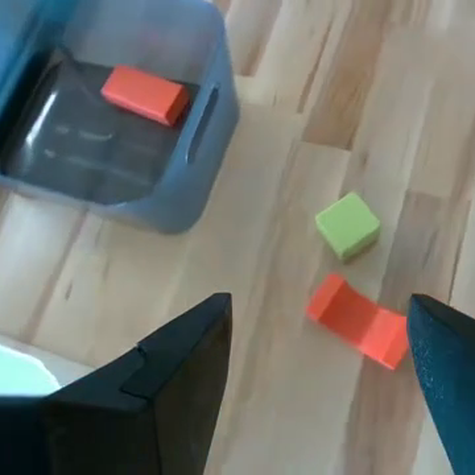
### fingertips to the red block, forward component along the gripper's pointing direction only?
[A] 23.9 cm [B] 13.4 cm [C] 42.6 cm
[B] 13.4 cm

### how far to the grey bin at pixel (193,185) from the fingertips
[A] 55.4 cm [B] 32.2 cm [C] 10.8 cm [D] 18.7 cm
[D] 18.7 cm

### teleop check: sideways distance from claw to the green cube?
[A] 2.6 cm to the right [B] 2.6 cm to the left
[A] 2.6 cm to the right

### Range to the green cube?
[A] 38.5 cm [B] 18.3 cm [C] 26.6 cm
[C] 26.6 cm

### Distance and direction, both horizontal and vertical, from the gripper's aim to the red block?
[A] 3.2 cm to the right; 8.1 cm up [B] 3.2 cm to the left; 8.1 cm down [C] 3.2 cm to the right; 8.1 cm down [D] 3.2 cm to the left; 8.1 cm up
[C] 3.2 cm to the right; 8.1 cm down

